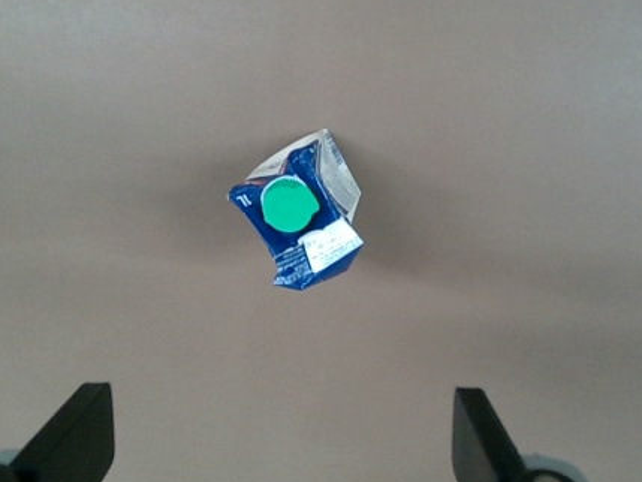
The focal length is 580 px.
**Question:** How far off are the gripper fingertips from the green cap at (x=288, y=202), in centimetres?
**Answer:** Right now, the green cap at (x=288, y=202) is 19.6 cm from the gripper tips.

